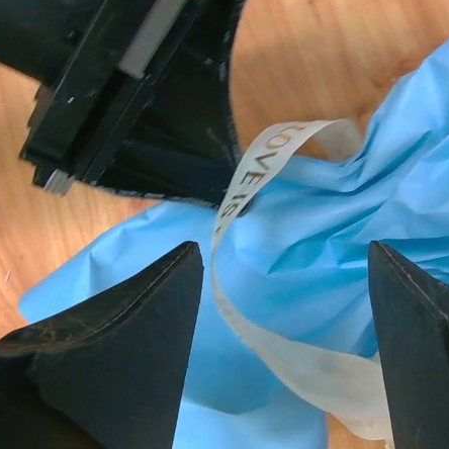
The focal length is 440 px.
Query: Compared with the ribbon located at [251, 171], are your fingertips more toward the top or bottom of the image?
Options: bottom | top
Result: bottom
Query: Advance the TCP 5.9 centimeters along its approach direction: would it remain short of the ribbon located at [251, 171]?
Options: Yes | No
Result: No
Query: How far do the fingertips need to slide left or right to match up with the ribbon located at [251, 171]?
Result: left: 0.8 centimeters
